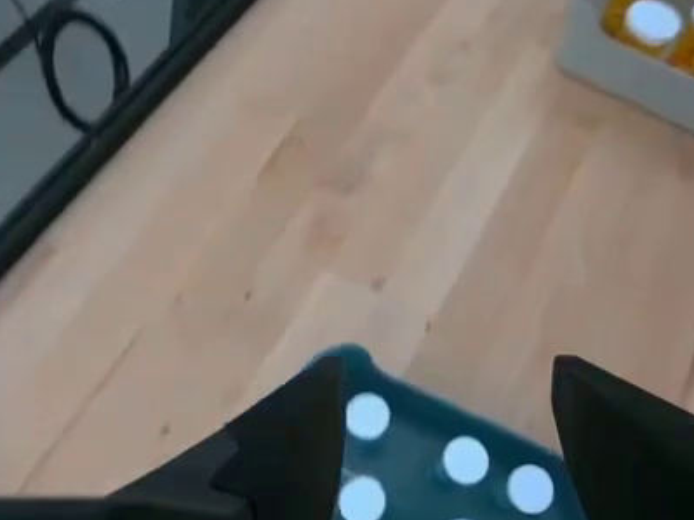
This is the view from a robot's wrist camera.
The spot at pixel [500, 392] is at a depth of 394 millimetres.
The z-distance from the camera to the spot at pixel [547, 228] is 449 millimetres.
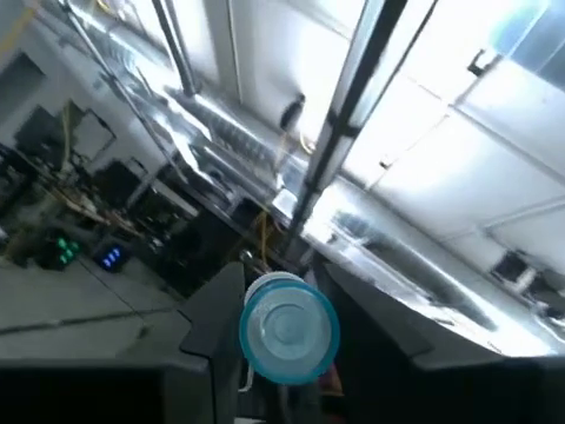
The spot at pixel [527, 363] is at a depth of 39 millimetres.
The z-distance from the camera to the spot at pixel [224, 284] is 89 millimetres.
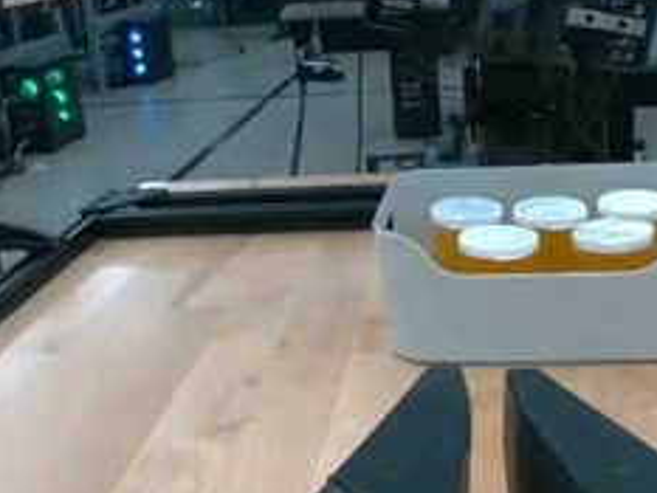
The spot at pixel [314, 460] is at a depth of 440 millimetres.
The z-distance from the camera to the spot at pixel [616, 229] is 510 millimetres.
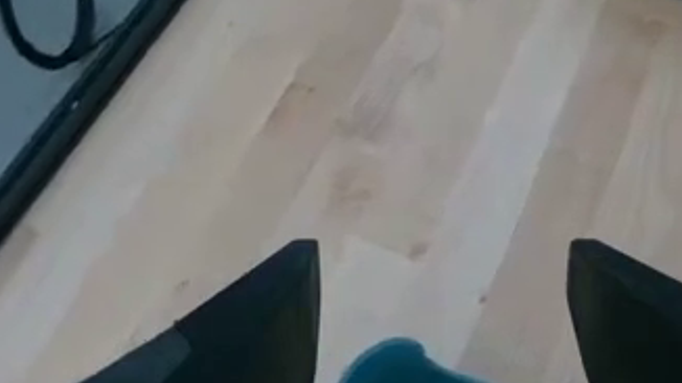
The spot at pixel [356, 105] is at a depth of 482 millimetres.
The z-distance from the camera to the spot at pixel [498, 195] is 445 millimetres.
